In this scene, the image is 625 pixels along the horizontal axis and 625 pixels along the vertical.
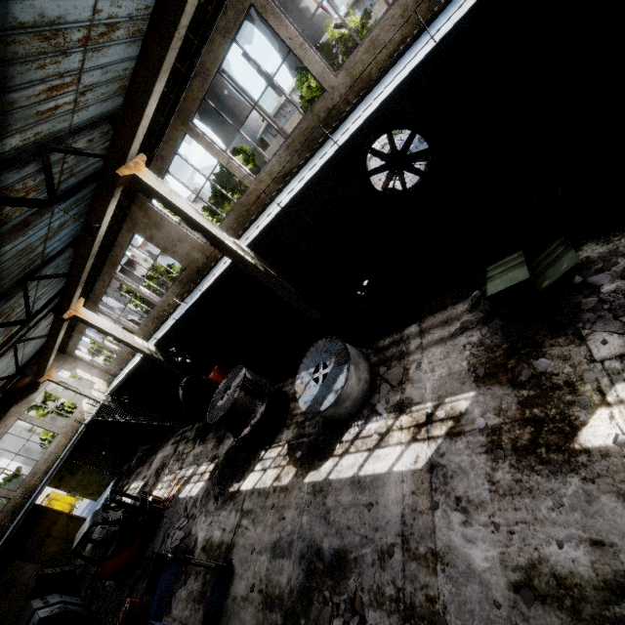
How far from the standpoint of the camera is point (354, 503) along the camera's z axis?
20.8 feet

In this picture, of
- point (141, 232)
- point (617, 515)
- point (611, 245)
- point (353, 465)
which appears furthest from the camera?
point (141, 232)

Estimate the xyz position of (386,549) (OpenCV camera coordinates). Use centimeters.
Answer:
(126, 405, 534)

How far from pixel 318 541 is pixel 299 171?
34.0ft

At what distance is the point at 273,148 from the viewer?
108 ft

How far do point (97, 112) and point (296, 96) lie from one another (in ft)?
152

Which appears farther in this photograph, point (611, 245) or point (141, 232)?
point (141, 232)

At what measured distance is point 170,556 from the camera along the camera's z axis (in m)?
7.20

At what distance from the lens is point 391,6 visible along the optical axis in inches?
291

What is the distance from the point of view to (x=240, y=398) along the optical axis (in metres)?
9.74

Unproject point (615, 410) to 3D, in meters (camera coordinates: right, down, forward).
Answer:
(3.99, 1.29, 4.12)

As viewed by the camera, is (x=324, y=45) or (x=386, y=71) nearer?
(x=386, y=71)

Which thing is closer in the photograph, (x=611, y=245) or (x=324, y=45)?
(x=611, y=245)

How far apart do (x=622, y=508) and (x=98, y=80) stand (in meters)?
13.2

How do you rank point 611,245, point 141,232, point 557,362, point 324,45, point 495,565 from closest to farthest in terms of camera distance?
1. point 495,565
2. point 557,362
3. point 611,245
4. point 141,232
5. point 324,45

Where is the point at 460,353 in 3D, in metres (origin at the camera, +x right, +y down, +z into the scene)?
(3.07, 0.84, 6.48)

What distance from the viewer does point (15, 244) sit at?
10164 millimetres

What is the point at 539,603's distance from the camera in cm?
365

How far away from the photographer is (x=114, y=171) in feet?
26.1

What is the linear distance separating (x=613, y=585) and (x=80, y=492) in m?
30.4

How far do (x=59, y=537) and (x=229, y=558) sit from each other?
20.6m

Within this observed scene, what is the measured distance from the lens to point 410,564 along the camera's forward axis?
4.92 metres

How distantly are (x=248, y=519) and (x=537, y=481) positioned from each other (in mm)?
7349
